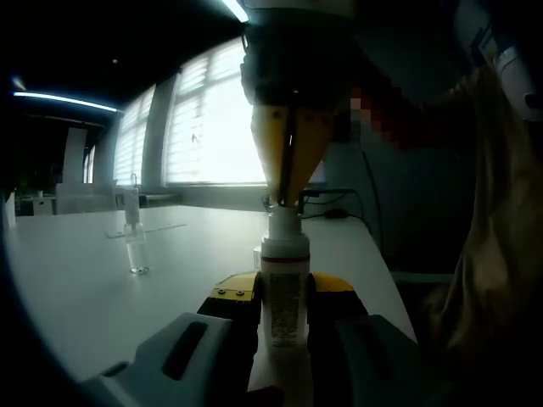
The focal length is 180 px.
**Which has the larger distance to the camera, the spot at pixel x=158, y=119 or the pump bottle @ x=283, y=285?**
the spot at pixel x=158, y=119

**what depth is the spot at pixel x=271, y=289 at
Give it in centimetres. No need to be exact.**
9 centimetres

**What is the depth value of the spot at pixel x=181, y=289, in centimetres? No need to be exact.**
17 centimetres

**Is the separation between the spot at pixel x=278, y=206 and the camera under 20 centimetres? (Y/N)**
Y

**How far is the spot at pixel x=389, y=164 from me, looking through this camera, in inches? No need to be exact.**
41 inches

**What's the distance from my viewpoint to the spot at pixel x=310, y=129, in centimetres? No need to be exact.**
10 centimetres

